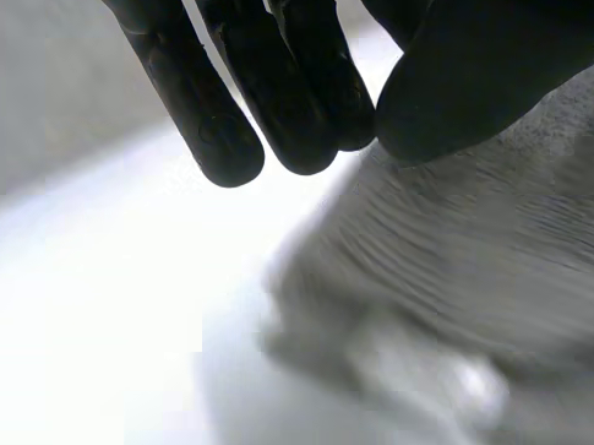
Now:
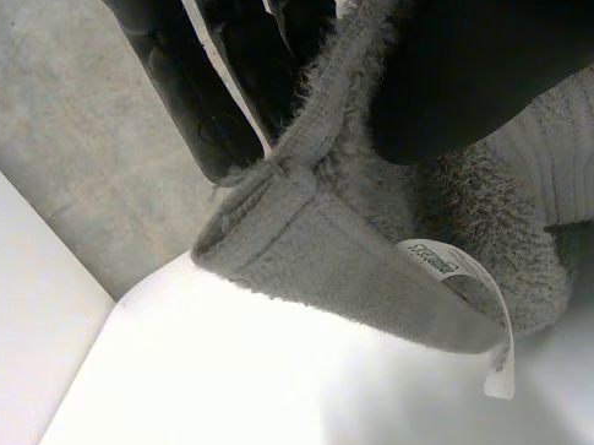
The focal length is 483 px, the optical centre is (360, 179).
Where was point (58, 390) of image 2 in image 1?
out of view
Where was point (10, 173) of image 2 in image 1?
out of view
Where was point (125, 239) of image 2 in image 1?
out of view
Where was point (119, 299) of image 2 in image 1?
out of view
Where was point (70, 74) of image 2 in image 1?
out of view
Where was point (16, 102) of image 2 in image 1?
out of view
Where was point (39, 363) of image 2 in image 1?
out of view
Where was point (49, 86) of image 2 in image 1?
out of view
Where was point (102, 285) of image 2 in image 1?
out of view
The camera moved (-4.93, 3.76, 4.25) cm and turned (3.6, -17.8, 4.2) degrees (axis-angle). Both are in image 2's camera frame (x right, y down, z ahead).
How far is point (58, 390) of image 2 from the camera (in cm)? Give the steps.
Same point in image 1: out of view, so can't triangulate
Depth by eye ≈ 45.7 cm
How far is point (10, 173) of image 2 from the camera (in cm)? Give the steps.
Same point in image 1: out of view, so can't triangulate
Depth by eye ≈ 59.4 cm
